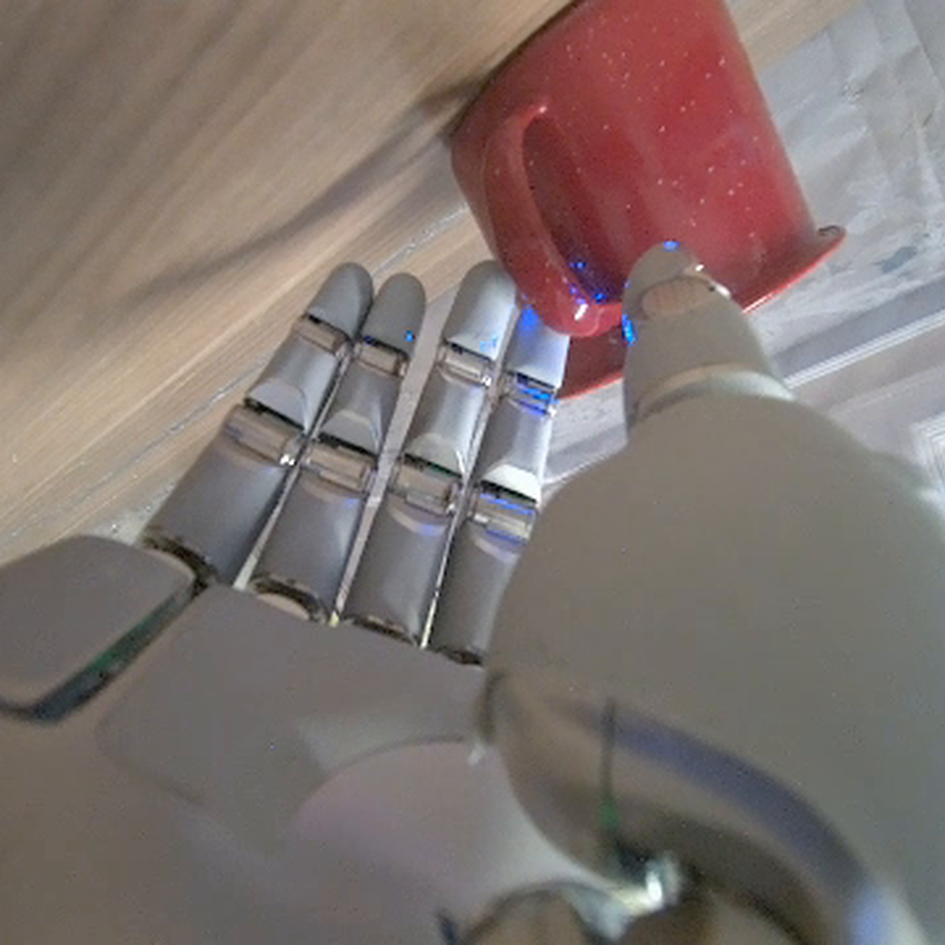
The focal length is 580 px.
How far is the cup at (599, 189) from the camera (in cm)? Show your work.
True size ~ 7.2 cm
Edge pixels: (493, 244), (764, 105)
Size in pixels = sqrt((764 - 493)**2 + (244 - 105)**2) = 305 px
Depth = focal length * true size / size in pixels = 580 * 7.2 / 305 = 13.7 cm
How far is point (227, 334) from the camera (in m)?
0.236
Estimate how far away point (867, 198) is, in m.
0.414
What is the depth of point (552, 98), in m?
0.140
